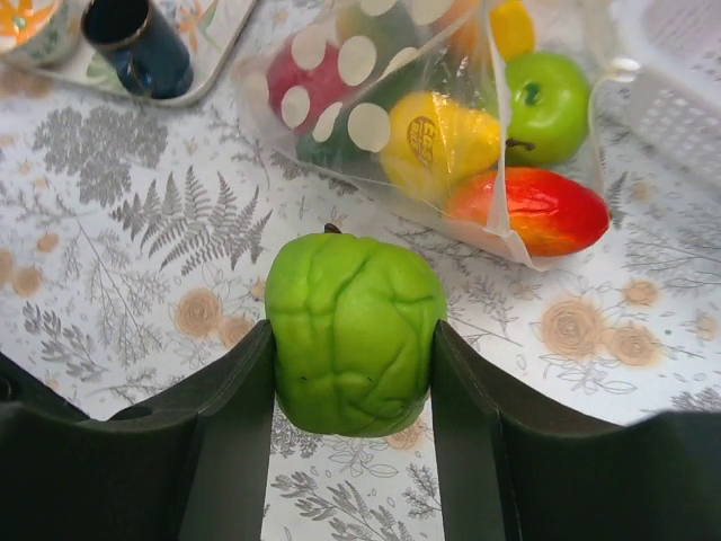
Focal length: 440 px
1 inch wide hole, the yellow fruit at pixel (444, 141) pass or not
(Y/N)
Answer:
N
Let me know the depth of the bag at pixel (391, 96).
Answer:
Depth: 10.2 inches.
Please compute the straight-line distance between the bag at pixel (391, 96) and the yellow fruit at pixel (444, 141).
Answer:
1.6 inches
